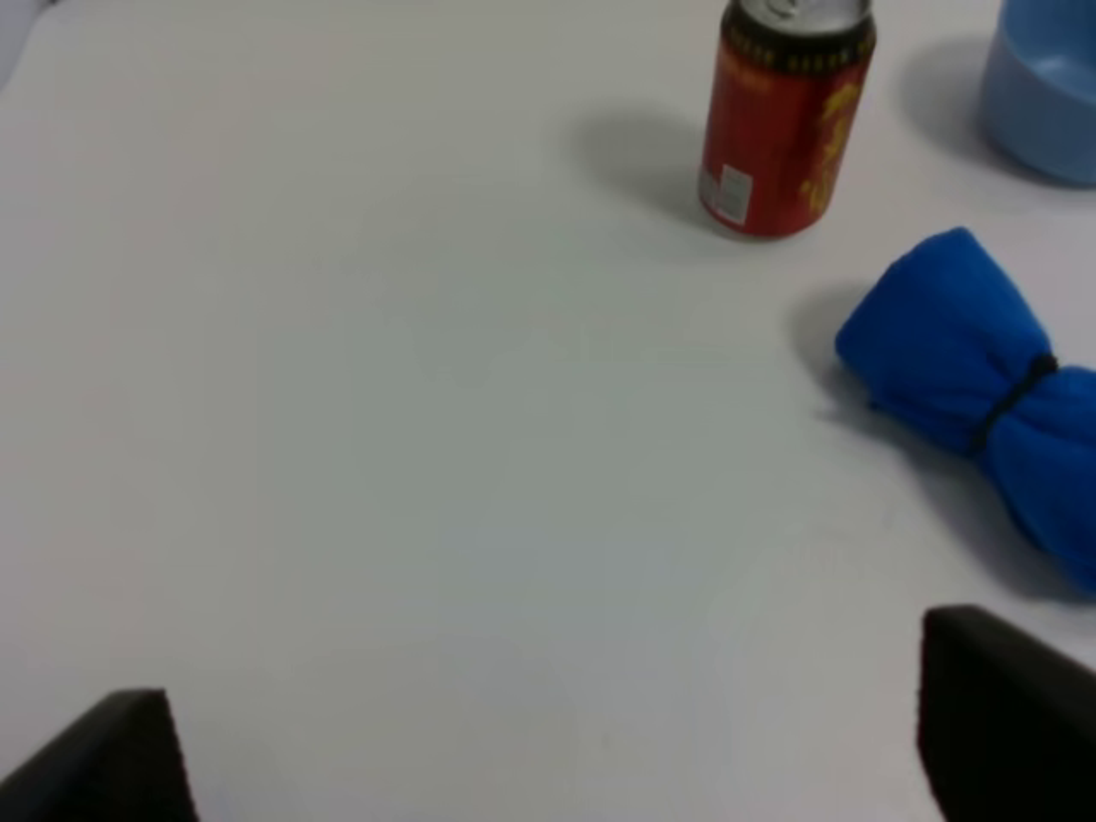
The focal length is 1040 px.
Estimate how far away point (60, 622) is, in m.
0.379
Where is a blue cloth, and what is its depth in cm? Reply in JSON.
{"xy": [946, 334], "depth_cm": 40.7}
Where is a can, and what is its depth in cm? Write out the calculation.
Location: (793, 59)
Opposite edges: (712, 104), (852, 123)
Size in the image = sqrt((852 - 712)**2 + (123 - 104)**2) = 141 px
True size ~ 6.2 cm
Depth = focal length * true size / size in the image = 1040 * 6.2 / 141 = 45.7 cm
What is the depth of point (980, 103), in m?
0.561
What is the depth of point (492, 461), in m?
0.426
